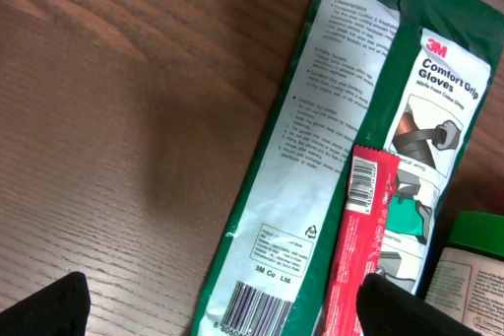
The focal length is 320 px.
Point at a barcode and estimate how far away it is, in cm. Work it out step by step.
Position in the image: (244, 315)
Opposite edges: (228, 305), (282, 327)
Span in pixels = sqrt((282 - 228)^2 + (327 - 305)^2) = 58 px
Real span: about 3.5 cm
Distance from the camera = focal length * real span / span in pixels = 320 * 3.5 / 58 = 19.3 cm
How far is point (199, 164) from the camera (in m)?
0.198
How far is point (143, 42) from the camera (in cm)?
19.3
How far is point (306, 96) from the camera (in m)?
0.194
